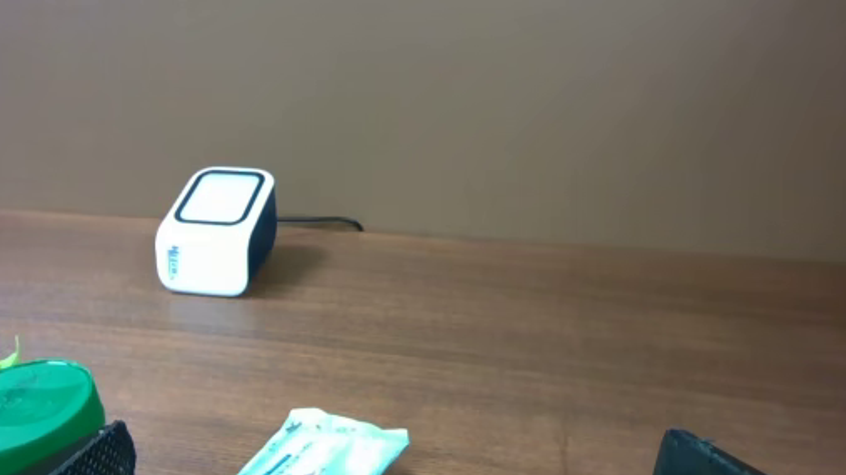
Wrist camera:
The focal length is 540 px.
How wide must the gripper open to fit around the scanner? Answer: about 11.2 cm
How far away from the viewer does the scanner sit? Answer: about 49.0 cm
